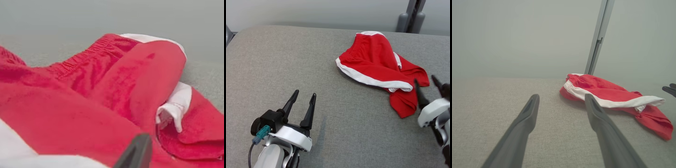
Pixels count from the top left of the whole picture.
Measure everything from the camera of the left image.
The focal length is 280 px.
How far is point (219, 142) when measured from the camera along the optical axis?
18.3cm

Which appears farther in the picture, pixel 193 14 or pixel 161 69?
pixel 193 14

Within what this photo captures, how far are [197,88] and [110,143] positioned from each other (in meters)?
0.14

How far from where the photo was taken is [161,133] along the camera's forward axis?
0.20 meters

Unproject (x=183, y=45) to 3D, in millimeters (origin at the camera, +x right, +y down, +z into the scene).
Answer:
(158, -89, 631)

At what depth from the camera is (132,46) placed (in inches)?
12.38

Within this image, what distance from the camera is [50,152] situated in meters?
0.17

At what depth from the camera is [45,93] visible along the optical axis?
0.704 ft

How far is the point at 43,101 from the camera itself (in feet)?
0.69

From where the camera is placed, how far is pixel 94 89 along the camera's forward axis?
0.824 ft

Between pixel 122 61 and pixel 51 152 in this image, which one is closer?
pixel 51 152

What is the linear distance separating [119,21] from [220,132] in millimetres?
540

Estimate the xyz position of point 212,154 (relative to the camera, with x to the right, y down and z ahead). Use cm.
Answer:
(6.6, 4.8, 18.2)

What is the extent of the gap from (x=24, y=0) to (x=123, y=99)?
668 mm

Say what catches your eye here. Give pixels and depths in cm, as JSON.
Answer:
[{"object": "garment", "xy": [27, 110], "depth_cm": 20.8}]

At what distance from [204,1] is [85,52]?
343 mm

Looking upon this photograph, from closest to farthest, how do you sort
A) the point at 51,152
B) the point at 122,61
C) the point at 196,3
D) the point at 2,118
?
the point at 51,152, the point at 2,118, the point at 122,61, the point at 196,3

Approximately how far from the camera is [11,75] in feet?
0.77
